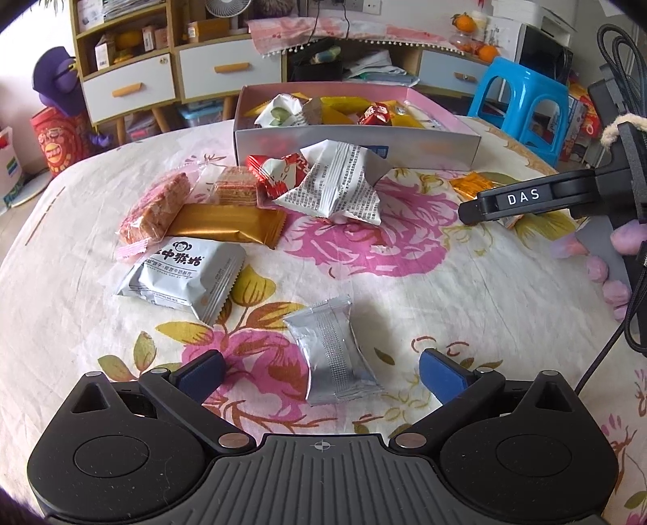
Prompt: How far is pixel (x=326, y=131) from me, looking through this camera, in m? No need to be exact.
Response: 0.24 metres or so.

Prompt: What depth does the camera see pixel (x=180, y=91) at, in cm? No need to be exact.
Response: 84 centimetres or so.

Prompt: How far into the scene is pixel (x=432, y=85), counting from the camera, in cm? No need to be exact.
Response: Its depth is about 103 centimetres.

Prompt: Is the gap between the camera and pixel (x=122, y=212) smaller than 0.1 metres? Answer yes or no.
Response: no

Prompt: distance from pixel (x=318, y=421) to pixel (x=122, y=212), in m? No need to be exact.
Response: That's roughly 0.25 metres.

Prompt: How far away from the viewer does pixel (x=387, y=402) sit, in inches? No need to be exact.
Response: Around 5 inches.

